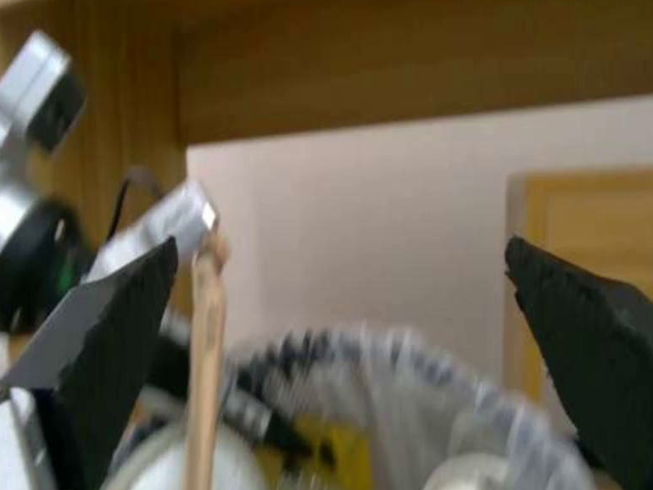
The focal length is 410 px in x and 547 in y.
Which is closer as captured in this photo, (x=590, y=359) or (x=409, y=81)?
(x=590, y=359)

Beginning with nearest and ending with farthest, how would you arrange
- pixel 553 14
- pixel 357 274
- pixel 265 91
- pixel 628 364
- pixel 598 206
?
pixel 628 364 → pixel 598 206 → pixel 553 14 → pixel 265 91 → pixel 357 274

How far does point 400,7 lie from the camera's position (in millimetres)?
677

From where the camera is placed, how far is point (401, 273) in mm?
992

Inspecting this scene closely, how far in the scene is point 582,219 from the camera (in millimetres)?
313

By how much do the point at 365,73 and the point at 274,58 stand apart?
0.18m

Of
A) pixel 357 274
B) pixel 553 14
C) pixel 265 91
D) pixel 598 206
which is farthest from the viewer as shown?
pixel 357 274

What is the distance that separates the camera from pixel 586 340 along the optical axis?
0.10 metres

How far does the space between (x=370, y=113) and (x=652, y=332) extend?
0.66m

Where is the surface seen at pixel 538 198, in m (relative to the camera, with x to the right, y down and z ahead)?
(0.171, -0.028, 0.336)

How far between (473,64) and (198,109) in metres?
0.53

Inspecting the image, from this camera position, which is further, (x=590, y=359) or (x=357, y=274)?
(x=357, y=274)

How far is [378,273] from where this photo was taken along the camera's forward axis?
101.7cm

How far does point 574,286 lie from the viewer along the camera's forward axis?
0.326 feet

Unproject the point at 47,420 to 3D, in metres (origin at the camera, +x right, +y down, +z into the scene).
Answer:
(-0.049, 0.023, 0.069)

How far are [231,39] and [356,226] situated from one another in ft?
1.43

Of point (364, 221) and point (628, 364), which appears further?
point (364, 221)

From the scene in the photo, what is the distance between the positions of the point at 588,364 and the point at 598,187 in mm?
259

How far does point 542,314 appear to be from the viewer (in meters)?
0.11

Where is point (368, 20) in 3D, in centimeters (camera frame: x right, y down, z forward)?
(7.1, -28.3, 69.9)

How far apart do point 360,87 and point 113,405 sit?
68.1 centimetres

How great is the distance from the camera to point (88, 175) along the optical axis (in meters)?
0.65

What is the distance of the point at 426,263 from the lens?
965 mm
